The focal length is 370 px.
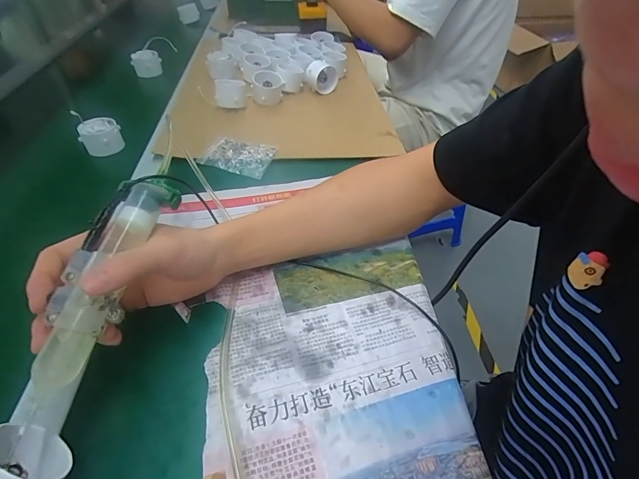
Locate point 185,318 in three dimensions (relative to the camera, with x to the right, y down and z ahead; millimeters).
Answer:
(-120, 71, 327)

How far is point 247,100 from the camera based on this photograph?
0.633 meters

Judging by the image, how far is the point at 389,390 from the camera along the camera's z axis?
0.958 ft

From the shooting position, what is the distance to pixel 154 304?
0.326 meters

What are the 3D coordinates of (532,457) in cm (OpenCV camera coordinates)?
(17.1, 17.5, 29.3)

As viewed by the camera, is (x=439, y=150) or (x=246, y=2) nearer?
(x=439, y=150)

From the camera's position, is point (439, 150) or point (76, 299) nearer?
point (76, 299)

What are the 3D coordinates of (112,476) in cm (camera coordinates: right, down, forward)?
(-13.7, 15.7, 24.3)

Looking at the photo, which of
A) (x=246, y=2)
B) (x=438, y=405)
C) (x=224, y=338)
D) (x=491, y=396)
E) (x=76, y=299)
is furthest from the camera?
(x=246, y=2)

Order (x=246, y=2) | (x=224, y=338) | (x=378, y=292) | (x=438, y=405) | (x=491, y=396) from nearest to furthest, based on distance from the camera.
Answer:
(x=438, y=405)
(x=224, y=338)
(x=378, y=292)
(x=491, y=396)
(x=246, y=2)

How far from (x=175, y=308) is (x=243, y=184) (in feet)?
0.658

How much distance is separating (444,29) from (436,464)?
0.940 metres

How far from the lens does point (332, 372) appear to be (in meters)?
0.301

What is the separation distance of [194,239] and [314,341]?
0.135 meters

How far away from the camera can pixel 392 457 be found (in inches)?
10.17

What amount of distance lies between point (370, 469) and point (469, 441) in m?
0.076

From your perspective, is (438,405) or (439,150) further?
(439,150)

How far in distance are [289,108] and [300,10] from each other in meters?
0.406

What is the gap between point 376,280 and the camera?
0.371 m

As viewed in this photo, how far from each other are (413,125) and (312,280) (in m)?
0.760

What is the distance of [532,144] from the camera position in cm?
29.6

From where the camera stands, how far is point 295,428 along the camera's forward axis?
0.269m

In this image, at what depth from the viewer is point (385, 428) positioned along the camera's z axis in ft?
0.891
